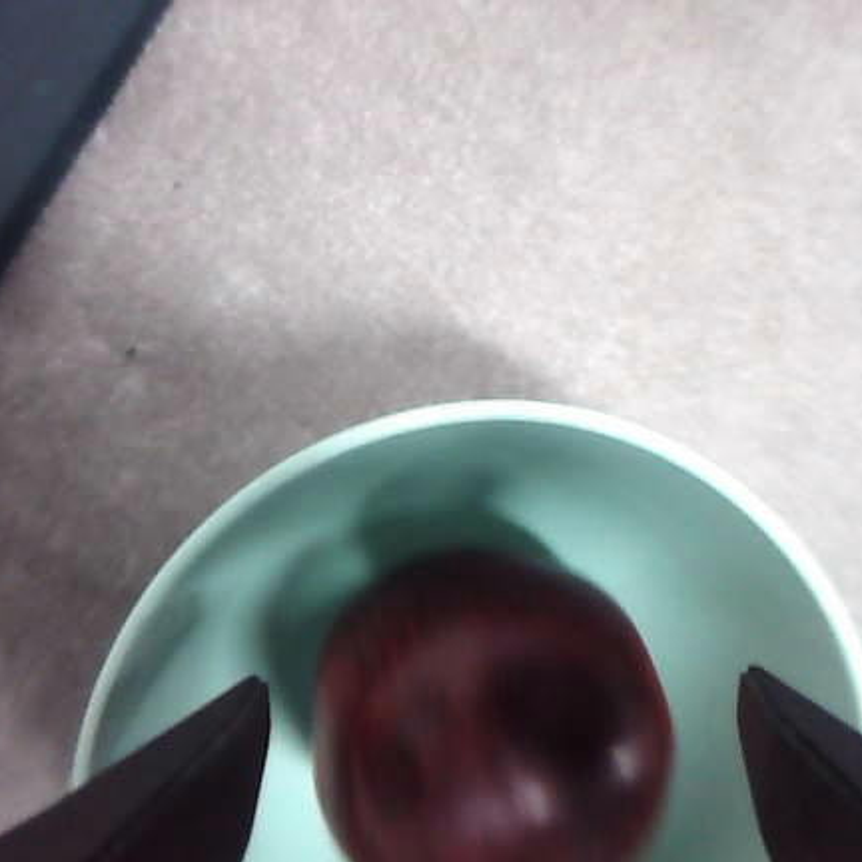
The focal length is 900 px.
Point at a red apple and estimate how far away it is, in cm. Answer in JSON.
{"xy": [495, 739], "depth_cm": 12.9}
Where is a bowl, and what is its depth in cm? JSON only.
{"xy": [583, 489], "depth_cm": 16.2}
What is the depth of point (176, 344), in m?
0.181
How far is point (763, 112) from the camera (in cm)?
20.3
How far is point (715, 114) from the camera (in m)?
0.201
